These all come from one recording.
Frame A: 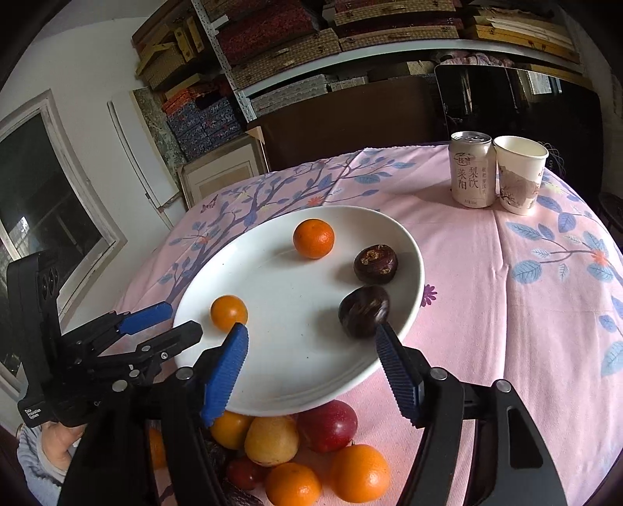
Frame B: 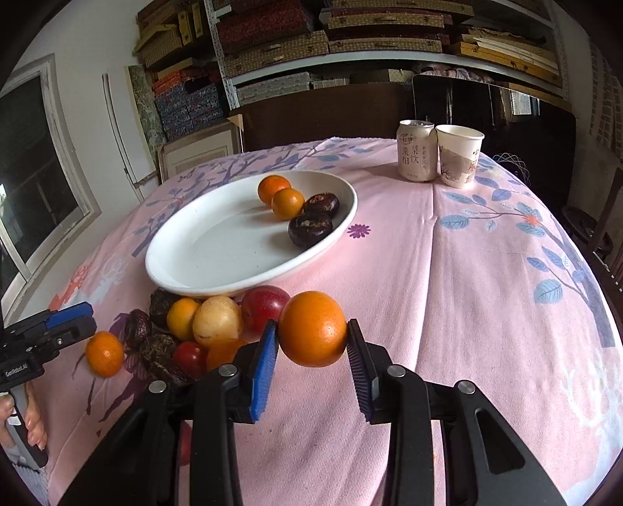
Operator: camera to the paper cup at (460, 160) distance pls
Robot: The paper cup at (460, 160) sits about 26cm away.
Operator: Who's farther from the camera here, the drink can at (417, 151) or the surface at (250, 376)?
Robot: I think the drink can at (417, 151).
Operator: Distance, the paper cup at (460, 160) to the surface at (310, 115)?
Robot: Estimated: 96cm.
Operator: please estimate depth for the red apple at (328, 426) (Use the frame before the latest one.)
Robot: 12cm or so.
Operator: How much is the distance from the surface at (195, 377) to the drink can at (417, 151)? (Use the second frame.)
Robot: ~37cm
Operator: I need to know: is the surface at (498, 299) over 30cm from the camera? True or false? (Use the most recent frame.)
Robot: False.
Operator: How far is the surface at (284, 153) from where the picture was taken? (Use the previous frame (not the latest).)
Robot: Close to 110cm.
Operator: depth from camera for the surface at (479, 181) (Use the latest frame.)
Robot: About 29cm from the camera.
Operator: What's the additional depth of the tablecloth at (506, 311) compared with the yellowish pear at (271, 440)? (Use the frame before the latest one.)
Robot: by 3cm
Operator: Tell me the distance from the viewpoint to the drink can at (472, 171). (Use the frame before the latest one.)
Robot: The depth is 22cm.
